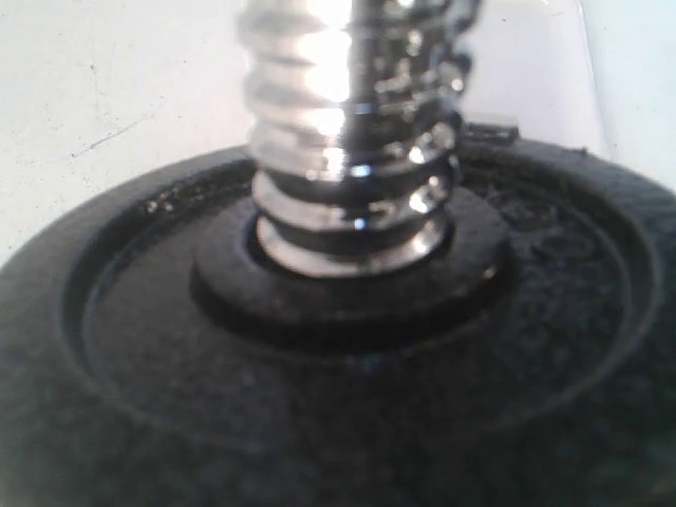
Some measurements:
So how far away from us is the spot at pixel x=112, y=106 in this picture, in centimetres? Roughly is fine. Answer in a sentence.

The spot at pixel x=112, y=106 sits 26 centimetres from the camera.

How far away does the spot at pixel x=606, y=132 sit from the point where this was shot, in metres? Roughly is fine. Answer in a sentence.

The camera is separated from the spot at pixel x=606, y=132 by 0.31 metres.

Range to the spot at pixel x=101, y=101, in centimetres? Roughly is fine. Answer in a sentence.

The camera is separated from the spot at pixel x=101, y=101 by 26 centimetres.

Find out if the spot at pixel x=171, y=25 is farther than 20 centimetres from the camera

yes

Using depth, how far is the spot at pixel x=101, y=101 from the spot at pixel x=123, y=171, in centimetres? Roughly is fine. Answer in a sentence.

distance from the spot at pixel x=101, y=101 to the spot at pixel x=123, y=171 is roughly 4 centimetres

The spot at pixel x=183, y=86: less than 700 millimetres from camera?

yes

